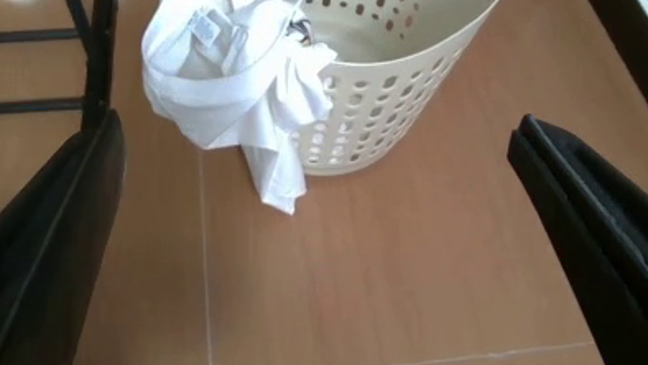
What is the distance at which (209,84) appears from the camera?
0.545 m

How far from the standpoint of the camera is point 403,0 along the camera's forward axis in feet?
2.920

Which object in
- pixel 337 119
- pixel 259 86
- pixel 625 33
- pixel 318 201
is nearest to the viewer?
pixel 259 86

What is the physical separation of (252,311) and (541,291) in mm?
433

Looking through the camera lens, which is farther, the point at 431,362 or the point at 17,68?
the point at 17,68

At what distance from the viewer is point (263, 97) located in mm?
556

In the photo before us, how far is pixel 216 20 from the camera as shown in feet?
1.859

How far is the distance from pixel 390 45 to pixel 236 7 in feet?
1.444

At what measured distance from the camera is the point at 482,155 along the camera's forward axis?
934 mm

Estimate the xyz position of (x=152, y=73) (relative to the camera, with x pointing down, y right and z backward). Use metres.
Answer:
(-0.117, -0.183, -0.547)

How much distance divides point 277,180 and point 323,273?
166 millimetres

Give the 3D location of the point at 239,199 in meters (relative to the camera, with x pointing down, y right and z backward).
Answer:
(0.026, -0.134, -0.832)

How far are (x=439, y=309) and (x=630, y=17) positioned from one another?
71.8cm

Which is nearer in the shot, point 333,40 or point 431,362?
point 431,362

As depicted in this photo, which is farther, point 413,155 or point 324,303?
point 413,155

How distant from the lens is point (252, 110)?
569 mm

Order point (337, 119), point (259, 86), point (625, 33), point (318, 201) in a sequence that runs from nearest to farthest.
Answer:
point (259, 86) < point (337, 119) < point (318, 201) < point (625, 33)

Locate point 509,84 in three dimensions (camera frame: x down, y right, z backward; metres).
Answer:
(-0.186, 0.347, -1.022)

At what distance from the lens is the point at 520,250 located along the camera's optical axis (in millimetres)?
853

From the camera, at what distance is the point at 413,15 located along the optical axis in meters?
0.889

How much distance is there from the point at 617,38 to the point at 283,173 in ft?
2.620

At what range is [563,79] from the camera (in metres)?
1.044

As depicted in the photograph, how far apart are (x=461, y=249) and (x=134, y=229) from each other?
50.2cm
